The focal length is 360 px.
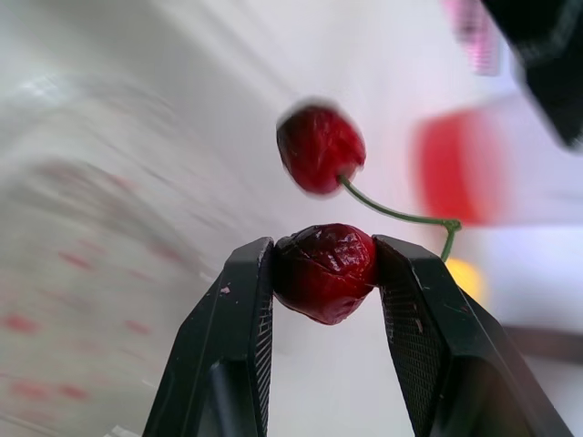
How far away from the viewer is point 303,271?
0.284 ft

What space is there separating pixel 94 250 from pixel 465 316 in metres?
0.17

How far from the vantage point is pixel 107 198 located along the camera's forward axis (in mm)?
186

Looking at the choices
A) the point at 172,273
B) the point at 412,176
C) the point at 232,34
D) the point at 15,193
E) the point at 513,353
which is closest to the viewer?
the point at 513,353

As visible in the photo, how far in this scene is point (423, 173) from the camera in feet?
1.41

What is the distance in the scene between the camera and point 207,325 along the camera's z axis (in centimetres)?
6.3

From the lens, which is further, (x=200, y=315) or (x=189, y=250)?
(x=189, y=250)

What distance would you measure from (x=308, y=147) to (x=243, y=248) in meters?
0.03

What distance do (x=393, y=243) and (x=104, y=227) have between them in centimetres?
15.4

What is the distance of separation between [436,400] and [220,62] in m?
0.24

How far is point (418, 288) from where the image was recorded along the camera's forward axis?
0.224 ft

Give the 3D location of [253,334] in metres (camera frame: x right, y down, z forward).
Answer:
(-0.007, 0.020, 0.061)

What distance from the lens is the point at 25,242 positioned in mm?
160

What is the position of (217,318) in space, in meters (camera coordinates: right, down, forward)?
(-0.014, 0.018, 0.064)

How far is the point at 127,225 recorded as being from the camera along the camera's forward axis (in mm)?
191

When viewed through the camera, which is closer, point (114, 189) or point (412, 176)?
point (114, 189)

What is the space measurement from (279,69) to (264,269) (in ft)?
0.78

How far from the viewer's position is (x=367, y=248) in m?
0.09

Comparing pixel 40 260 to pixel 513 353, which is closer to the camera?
pixel 513 353

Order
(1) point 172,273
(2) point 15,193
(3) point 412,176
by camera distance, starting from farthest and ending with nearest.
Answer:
(3) point 412,176, (1) point 172,273, (2) point 15,193

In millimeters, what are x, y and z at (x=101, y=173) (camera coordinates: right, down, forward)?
(-100, -24, 185)

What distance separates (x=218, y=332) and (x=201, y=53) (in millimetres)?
223

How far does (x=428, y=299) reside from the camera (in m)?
0.07
